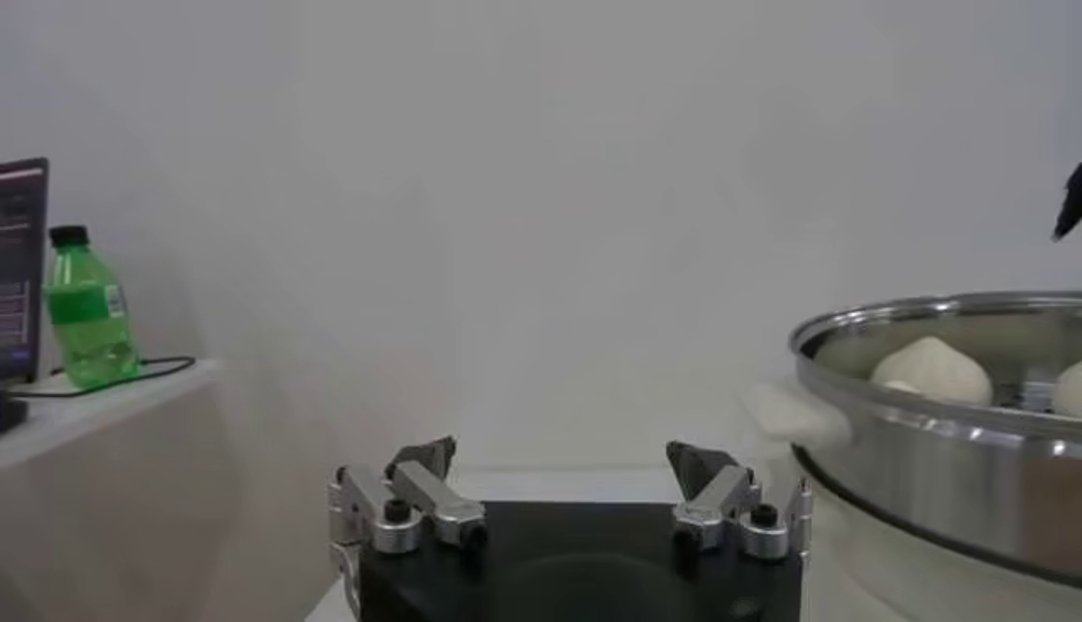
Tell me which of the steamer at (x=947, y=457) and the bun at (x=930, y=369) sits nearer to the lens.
The steamer
